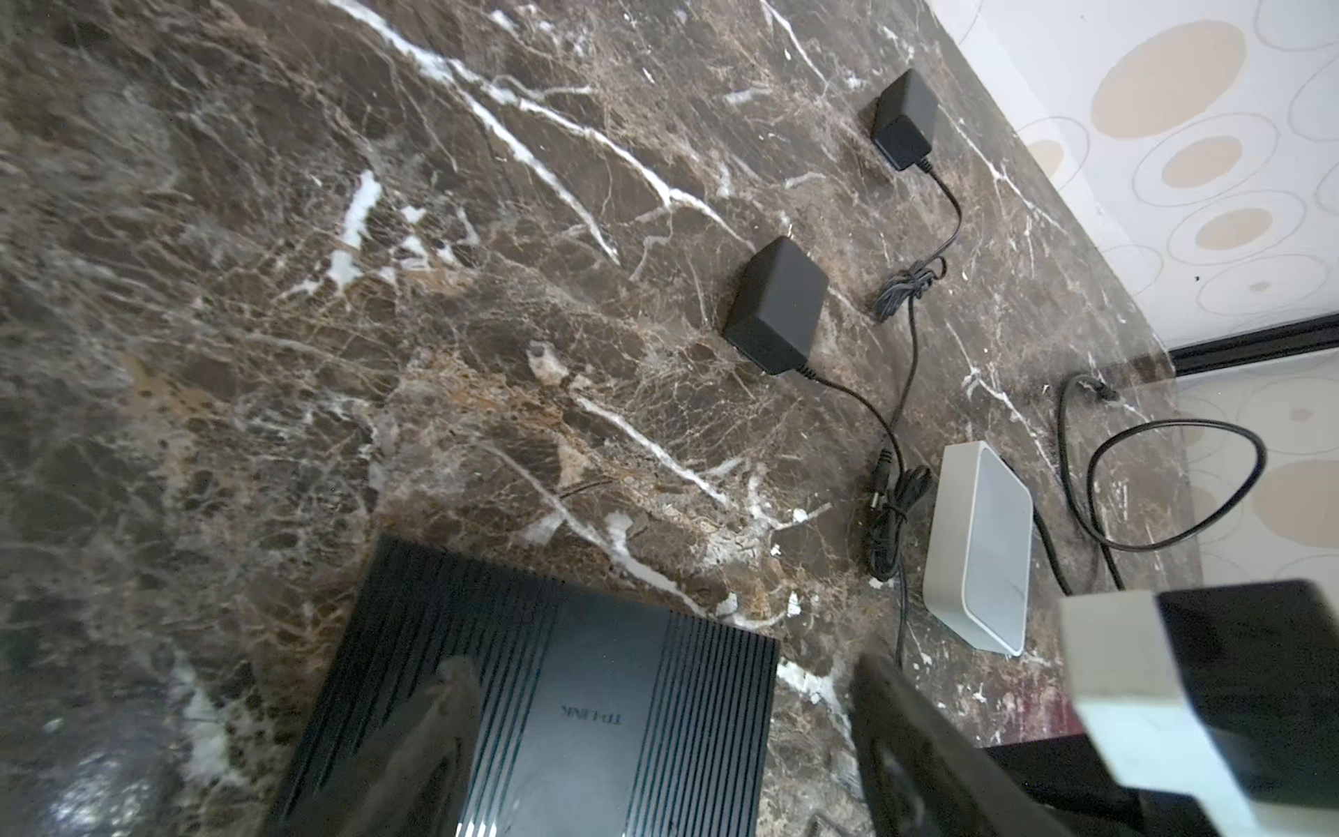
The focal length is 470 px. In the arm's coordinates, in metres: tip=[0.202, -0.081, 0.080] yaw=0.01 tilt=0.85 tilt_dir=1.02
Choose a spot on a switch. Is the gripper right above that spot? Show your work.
Switch: pixel (580, 695)
Spot straight below the gripper: (567, 641)
Offset right in the image ≈ 0.005 m
Offset up in the image ≈ -0.014 m
Image right, in the arm's axes = (cos(yaw), sin(yaw)) = (cos(0.01), sin(0.01)) = (1.000, 0.010)
Image up, in the arm's axes = (-sin(yaw), cos(yaw)) = (-0.010, 1.000)
Move = offset right * image right + offset up * image up = 0.005 * (1.000, 0.010) + (-0.014) * (-0.010, 1.000) = (0.005, -0.014) m
Target = tip + move = (0.202, -0.081) + (0.005, -0.014) = (0.207, -0.095) m
Distance to move = sqrt(0.005^2 + (-0.014)^2) = 0.015 m
Lined up (within 0.02 m)? 0.015 < 0.02, so yes
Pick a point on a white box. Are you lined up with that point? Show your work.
White box: pixel (978, 551)
Spot straight below the gripper: (567, 641)
Offset right in the image ≈ 0.247 m
Offset up in the image ≈ 0.019 m
Image right, in the arm's axes = (cos(yaw), sin(yaw)) = (cos(0.01), sin(0.01)) = (1.000, 0.010)
Image up, in the arm's axes = (-sin(yaw), cos(yaw)) = (-0.010, 1.000)
Move = offset right * image right + offset up * image up = 0.247 * (1.000, 0.010) + 0.019 * (-0.010, 1.000) = (0.247, 0.021) m
Target = tip + move = (0.202, -0.081) + (0.247, 0.021) = (0.449, -0.060) m
Distance to move = sqrt(0.247^2 + 0.021^2) = 0.248 m
Lined up (within 0.02 m)? 0.248 >= 0.02, so no
